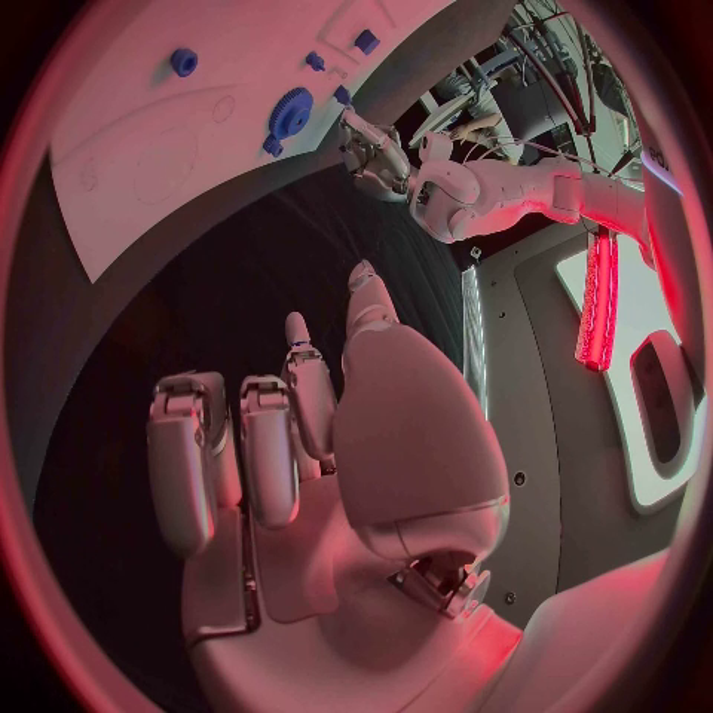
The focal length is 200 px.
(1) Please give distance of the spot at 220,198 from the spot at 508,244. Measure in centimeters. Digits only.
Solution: 336.7
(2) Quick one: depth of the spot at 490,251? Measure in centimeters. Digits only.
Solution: 246.8
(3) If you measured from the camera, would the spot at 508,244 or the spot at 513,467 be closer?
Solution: spot at 513,467
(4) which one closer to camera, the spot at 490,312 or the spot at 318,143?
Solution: spot at 318,143
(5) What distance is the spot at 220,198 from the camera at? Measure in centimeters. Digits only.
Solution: 20.5
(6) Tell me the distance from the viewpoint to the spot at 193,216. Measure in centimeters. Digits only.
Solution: 18.0
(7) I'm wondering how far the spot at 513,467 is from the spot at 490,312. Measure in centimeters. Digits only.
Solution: 144.5
